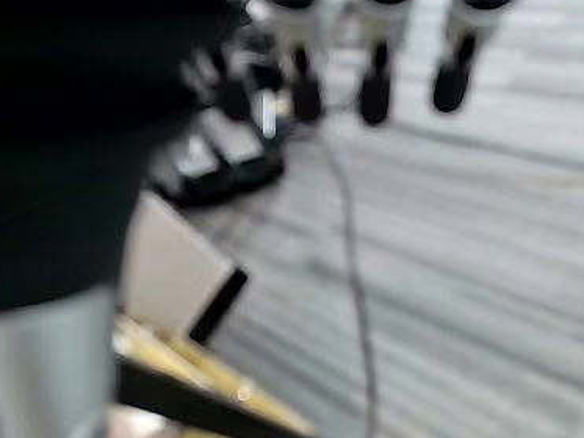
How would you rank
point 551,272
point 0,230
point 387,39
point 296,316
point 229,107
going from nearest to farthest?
point 0,230 < point 387,39 < point 229,107 < point 551,272 < point 296,316

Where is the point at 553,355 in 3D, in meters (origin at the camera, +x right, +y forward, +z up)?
(0.303, 0.557, -0.158)

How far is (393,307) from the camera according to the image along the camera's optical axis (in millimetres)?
676

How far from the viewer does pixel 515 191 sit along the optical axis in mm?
693

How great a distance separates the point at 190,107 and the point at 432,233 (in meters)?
0.677

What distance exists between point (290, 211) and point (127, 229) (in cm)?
77.2

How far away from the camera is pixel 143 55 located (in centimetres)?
6.5

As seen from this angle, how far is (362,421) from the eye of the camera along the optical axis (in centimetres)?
61.2

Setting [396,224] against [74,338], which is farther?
[396,224]

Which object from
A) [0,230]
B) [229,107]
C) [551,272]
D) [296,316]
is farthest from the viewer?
[296,316]

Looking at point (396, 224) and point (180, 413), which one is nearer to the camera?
point (180, 413)

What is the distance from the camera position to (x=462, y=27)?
0.124 meters

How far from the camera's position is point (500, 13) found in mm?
115

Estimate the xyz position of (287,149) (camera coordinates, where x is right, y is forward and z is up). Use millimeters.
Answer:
(-8, 948, 136)

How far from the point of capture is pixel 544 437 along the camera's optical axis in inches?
20.46

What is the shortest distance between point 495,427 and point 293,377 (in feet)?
0.861

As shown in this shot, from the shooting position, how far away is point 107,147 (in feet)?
0.230

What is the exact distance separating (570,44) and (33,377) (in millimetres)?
937

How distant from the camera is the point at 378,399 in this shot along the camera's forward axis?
0.618 meters

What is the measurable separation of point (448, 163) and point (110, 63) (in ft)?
2.501

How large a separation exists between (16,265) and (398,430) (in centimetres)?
58.8

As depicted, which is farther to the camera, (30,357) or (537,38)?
(537,38)

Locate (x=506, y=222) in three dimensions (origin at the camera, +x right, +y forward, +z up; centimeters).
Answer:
(30.2, 67.1, -0.5)
